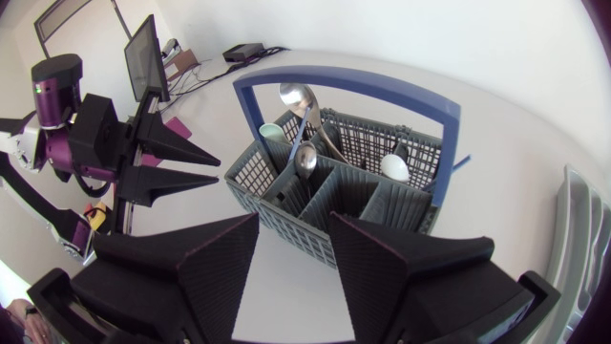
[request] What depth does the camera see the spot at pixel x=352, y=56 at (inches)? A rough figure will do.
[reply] about 26 inches
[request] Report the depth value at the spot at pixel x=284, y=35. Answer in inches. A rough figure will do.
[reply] about 33 inches
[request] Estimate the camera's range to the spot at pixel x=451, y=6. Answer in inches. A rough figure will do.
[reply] about 13 inches
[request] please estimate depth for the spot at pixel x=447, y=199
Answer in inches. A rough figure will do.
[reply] about 10 inches
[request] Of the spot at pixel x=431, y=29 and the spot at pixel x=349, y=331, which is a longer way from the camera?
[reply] the spot at pixel x=431, y=29
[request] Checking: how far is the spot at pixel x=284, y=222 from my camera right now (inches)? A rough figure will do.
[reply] about 8 inches
